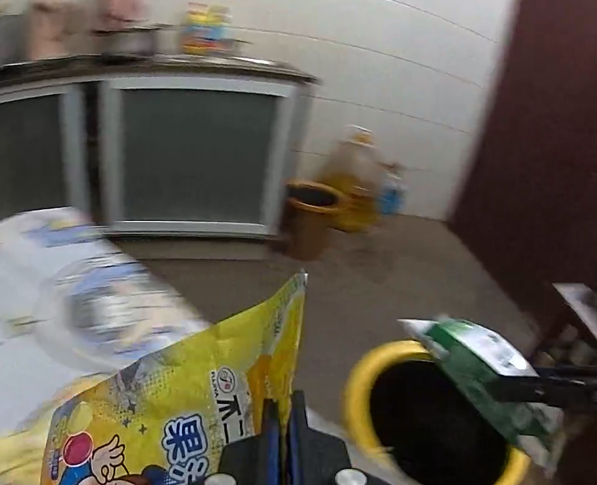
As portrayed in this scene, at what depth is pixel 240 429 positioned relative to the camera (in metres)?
0.12

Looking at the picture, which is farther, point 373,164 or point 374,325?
point 373,164

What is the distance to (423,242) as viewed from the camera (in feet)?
6.50

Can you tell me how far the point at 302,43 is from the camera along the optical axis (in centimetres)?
160.4

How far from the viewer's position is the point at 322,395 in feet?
3.32

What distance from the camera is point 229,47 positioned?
1458mm

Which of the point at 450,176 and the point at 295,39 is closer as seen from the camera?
the point at 295,39

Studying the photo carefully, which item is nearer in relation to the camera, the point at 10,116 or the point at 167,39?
the point at 10,116

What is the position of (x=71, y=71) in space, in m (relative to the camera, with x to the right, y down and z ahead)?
(-0.700, -0.588, 0.967)

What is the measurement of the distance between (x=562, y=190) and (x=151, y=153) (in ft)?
5.53

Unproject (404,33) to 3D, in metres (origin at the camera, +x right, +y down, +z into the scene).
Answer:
(0.532, -1.076, 1.652)

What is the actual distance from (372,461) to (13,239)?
2.019 feet

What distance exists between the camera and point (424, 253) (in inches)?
73.73

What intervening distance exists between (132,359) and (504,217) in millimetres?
1917

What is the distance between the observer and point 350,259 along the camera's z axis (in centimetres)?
167.1

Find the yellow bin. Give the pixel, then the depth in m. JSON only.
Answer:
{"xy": [359, 383], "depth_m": 0.457}

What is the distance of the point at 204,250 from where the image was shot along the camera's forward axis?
1450mm

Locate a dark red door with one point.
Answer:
[581, 82]

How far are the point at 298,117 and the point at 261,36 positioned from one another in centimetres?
63.8

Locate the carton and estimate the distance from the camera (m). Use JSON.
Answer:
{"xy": [476, 352], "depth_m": 0.271}

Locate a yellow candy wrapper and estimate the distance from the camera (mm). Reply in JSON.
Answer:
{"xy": [181, 389], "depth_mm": 135}
